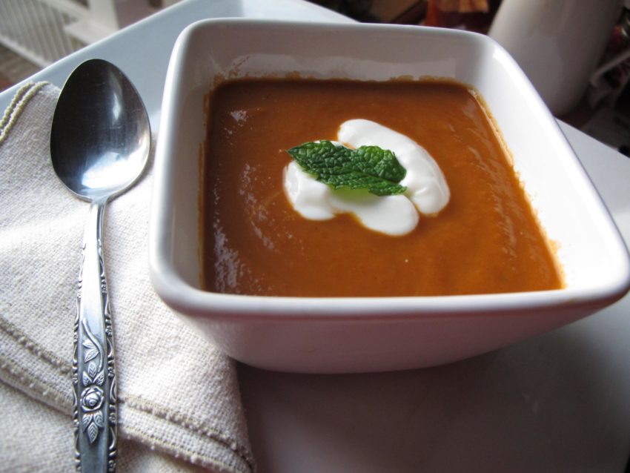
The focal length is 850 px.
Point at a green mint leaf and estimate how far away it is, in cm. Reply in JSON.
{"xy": [351, 167], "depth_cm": 27.6}
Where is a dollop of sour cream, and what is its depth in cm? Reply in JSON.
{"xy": [363, 202], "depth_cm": 27.1}
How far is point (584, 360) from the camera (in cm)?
26.3
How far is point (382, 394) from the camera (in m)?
0.248
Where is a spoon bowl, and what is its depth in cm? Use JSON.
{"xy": [99, 132], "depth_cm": 29.9}
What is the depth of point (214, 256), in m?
0.256
